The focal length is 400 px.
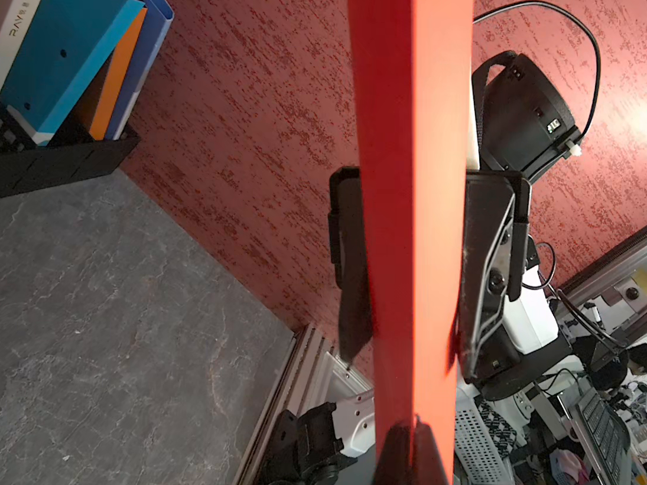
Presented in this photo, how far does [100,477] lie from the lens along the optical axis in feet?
1.663

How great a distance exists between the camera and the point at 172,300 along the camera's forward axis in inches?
27.84

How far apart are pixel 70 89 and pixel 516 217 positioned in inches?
21.85

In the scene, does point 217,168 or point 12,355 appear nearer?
point 12,355

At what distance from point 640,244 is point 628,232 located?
0.030m

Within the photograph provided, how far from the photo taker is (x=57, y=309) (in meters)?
0.580

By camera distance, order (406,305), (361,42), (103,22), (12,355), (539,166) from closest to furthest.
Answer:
1. (361,42)
2. (406,305)
3. (539,166)
4. (103,22)
5. (12,355)

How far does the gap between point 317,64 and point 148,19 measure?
260 mm

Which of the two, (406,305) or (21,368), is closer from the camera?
(406,305)

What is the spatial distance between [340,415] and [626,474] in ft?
1.906

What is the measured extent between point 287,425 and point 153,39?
560 mm

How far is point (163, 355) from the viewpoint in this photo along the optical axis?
641 mm

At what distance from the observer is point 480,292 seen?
6.11 inches

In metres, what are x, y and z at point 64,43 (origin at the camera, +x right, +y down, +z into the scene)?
(-0.286, -0.215, 0.517)

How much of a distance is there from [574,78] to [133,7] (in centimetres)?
63.8

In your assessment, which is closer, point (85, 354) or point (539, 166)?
point (539, 166)

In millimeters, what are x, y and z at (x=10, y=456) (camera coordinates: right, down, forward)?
(-292, 192, 471)

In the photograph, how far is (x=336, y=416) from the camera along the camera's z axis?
1.851 ft

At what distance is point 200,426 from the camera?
0.615 m

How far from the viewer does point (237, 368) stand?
716 millimetres

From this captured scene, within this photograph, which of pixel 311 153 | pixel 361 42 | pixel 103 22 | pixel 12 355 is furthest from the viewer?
pixel 311 153

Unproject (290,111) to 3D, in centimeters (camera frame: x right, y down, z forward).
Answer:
(-5.3, -22.2, 73.4)

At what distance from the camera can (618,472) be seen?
618mm
